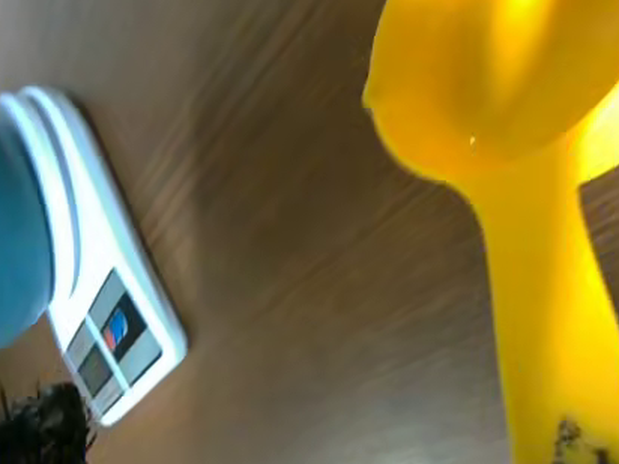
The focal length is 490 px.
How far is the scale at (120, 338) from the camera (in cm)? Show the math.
True size ≈ 20.7 cm
Edge pixels: (8, 93), (145, 393)
Size in the image = √((145 − 8)² + (393 − 93)²) = 330 px
Distance = focal length × true size / size in the image = 490 × 20.7 / 330 = 30.7 cm
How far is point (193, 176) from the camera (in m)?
0.24
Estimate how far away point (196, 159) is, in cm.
23.7
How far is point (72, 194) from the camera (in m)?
0.28
